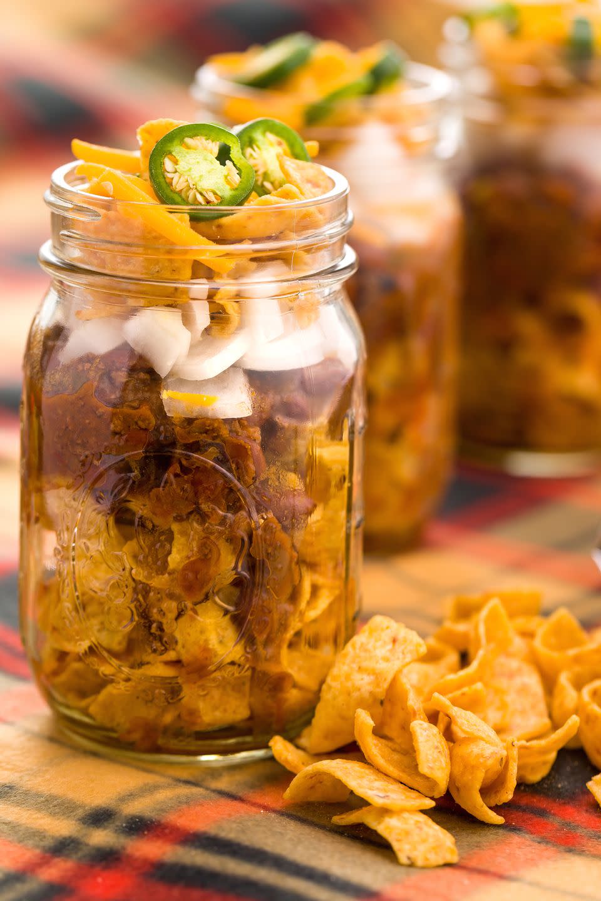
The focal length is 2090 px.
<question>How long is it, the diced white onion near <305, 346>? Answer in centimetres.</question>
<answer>3 centimetres end to end.</answer>
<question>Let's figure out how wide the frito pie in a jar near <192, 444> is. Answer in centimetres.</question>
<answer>About 8 centimetres across.</answer>
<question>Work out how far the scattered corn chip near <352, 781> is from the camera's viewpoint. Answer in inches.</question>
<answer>Estimated at 19 inches.</answer>
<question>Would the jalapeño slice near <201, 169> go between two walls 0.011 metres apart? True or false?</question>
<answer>false</answer>
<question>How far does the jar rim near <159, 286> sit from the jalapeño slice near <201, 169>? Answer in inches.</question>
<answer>Approximately 1 inch.</answer>
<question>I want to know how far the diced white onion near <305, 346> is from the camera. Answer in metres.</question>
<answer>Roughly 0.50 metres from the viewpoint.</answer>
